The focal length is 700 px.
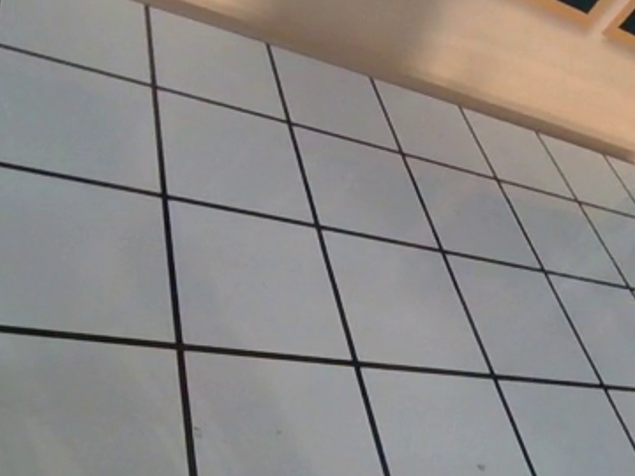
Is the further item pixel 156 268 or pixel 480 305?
pixel 480 305

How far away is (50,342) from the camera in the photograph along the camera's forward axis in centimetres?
29.8

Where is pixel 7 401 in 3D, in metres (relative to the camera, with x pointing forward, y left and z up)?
(0.272, 0.123, -0.065)

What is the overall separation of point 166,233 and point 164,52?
173 millimetres

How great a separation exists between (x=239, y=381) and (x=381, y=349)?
0.097 m

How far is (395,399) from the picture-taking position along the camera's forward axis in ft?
1.222

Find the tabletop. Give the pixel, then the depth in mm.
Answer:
(272, 272), 393 mm

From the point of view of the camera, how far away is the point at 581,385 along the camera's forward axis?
0.461 meters

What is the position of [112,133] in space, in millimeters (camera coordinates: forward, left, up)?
(407, 120, 61)

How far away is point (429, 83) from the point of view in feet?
2.204

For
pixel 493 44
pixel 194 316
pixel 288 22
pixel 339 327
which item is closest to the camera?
pixel 194 316

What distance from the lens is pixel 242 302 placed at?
1.206 ft

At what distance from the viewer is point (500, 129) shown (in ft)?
2.198

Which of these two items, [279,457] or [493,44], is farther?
[493,44]

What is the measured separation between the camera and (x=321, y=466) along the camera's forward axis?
1.058 ft

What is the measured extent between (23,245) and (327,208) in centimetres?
19.7

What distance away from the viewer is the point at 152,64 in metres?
0.471

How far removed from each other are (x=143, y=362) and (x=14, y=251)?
80 millimetres
